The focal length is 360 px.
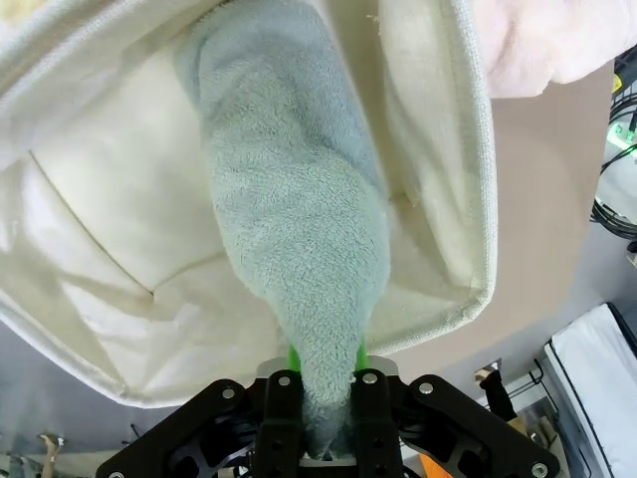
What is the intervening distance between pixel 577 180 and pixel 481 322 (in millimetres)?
251

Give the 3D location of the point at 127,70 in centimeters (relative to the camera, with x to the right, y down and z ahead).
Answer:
(-12.1, -11.0, 18.9)

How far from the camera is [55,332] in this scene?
20.2cm

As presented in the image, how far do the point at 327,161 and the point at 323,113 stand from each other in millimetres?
26

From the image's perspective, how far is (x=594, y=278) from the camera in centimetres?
256.8

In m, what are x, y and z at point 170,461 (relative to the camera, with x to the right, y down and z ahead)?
(-0.039, 0.057, 0.077)

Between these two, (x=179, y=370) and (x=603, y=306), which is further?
(x=603, y=306)

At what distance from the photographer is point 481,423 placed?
86 millimetres

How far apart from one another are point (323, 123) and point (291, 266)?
64 mm

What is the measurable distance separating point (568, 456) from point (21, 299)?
420.5cm

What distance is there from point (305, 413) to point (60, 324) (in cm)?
21.5

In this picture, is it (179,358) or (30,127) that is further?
(179,358)

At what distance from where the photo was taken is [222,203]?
139 mm

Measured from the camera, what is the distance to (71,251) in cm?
24.3

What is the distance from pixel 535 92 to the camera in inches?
6.92

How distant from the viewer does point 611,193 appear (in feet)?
1.574

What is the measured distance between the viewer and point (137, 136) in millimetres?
222

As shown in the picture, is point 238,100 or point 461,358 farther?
point 461,358

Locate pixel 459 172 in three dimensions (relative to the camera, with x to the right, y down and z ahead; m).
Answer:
(0.065, -0.032, 0.155)

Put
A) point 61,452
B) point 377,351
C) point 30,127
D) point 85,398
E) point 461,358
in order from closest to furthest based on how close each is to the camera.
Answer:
point 30,127 < point 377,351 < point 461,358 < point 85,398 < point 61,452

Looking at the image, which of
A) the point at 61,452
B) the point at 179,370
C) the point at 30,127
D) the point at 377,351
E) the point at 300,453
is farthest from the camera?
the point at 61,452

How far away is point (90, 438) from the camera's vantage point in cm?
250.1

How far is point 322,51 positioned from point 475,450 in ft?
0.575
